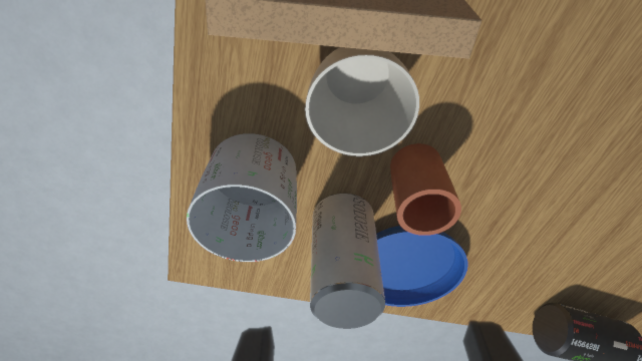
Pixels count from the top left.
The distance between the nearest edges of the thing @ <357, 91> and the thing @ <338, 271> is 3in.
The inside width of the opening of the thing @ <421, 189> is 2in.
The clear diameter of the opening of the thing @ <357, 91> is 3in.
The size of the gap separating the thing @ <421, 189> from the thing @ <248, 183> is 3in.
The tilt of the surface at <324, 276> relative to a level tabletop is 90°.
